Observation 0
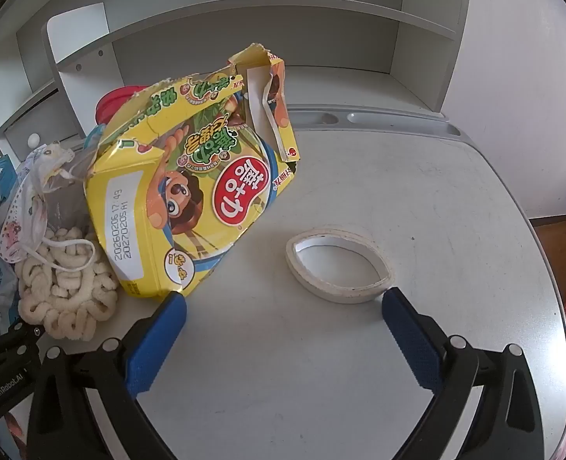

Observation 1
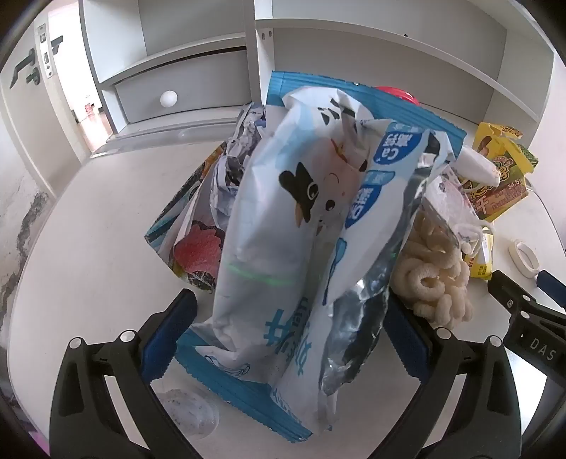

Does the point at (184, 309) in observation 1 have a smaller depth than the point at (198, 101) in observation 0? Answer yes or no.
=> yes
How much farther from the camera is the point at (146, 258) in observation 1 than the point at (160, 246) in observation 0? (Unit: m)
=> 0.022
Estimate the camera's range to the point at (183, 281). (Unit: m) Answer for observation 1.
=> 0.123
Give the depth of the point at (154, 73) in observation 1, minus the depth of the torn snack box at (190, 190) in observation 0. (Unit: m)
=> 0.080
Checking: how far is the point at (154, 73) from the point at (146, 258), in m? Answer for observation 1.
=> 0.262
